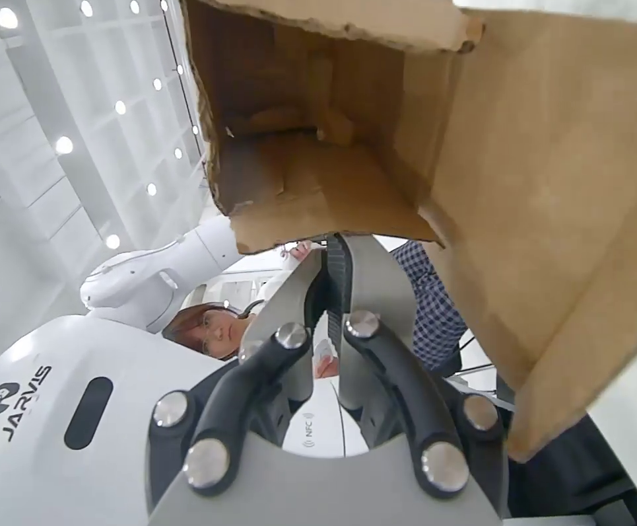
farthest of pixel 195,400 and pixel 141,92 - pixel 141,92
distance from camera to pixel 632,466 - 0.7 ft
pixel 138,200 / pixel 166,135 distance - 4.9 ft
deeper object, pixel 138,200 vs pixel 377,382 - pixel 138,200
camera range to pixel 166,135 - 18.5 ft
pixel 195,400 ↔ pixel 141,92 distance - 21.0 ft
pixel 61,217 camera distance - 12.8 ft
